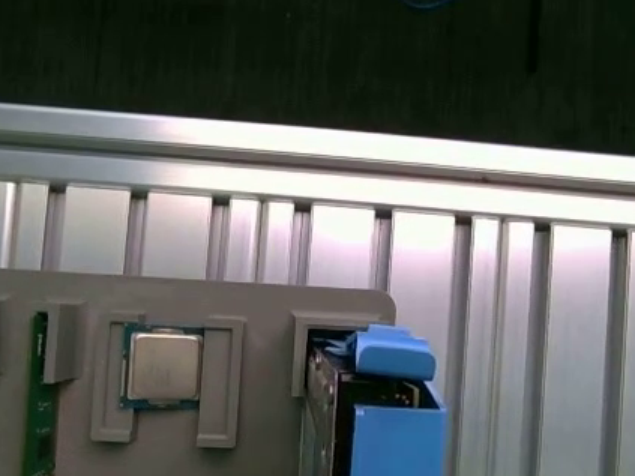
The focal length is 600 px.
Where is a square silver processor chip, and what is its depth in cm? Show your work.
Position in the image: (164, 359)
Opposite edges: (129, 364), (199, 369)
Size in pixels = √((199 - 129)² + (369 - 364)²) = 70 px
True size ≈ 3.1 cm
Depth = focal length × true size / size in pixels = 600 × 3.1 / 70 = 26.6 cm
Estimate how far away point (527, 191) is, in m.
0.293
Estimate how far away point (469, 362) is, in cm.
28.8
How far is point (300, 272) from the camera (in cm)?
28.8
